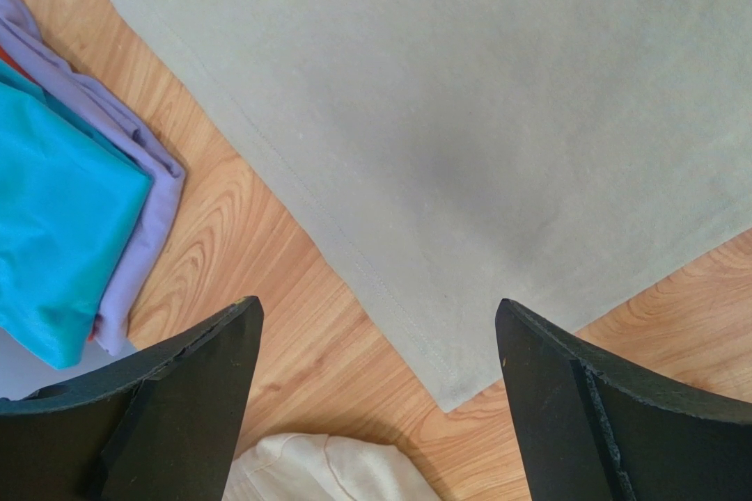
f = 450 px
> Tell me if the lilac shirt at pixel 141,252 is on the right or left side of the gripper as shown in the photo.
left
> Estimate from the photo: is the teal shirt at pixel 38,192 within 40 cm of the gripper's fingertips in a straight line? Write 1 for yes and 0 for no.
1
